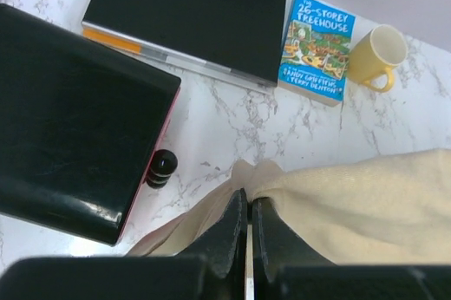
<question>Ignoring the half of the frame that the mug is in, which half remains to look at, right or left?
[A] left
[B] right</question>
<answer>A</answer>
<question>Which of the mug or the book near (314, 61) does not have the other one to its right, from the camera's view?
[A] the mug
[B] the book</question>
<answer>A</answer>
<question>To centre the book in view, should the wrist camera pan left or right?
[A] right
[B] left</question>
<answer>A</answer>
